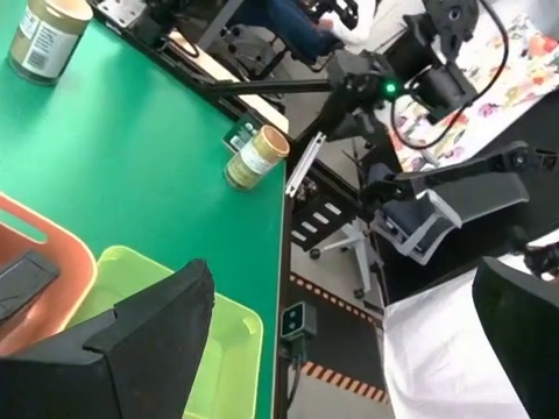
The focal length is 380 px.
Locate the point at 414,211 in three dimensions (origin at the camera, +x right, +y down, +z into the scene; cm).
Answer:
(81.9, 1.1, 223.6)

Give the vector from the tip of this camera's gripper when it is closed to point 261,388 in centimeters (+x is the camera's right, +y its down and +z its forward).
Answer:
(-4.0, 19.7, 35.0)

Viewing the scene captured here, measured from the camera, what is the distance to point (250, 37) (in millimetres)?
3467

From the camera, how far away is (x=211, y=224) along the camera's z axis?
1.880 feet

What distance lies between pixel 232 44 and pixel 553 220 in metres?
2.732

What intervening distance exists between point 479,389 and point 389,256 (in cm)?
112.7

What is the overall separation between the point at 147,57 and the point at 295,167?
353mm

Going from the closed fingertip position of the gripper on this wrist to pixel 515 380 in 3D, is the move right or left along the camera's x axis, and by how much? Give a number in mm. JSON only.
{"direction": "right", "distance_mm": 36}

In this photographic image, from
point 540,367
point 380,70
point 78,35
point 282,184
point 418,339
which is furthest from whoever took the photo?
point 418,339

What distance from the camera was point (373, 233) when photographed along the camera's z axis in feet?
9.148

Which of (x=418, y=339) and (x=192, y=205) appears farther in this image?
(x=418, y=339)

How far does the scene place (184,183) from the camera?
58.5cm

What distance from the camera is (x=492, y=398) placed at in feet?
5.553

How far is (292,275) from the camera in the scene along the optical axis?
6.778 ft

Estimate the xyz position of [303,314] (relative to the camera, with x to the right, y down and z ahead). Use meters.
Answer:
(0.033, 0.144, 0.514)

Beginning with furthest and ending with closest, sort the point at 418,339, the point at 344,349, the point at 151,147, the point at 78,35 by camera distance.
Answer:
the point at 418,339, the point at 344,349, the point at 151,147, the point at 78,35

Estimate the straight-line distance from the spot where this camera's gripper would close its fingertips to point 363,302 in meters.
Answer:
2.423

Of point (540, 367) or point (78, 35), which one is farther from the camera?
point (78, 35)

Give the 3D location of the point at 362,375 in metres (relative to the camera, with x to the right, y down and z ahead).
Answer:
(0.448, 0.892, 1.982)

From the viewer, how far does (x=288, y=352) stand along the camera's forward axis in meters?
0.517

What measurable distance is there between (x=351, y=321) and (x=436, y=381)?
54.8 cm

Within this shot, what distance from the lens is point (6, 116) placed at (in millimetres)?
449

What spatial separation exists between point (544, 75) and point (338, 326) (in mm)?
2256

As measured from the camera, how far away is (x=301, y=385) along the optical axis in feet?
5.454

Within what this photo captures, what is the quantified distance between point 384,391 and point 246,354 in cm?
191.7

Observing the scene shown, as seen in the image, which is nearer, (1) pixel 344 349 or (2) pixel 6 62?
(2) pixel 6 62

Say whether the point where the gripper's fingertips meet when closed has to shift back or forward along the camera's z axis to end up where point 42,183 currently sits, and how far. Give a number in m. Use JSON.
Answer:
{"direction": "forward", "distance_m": 0.323}
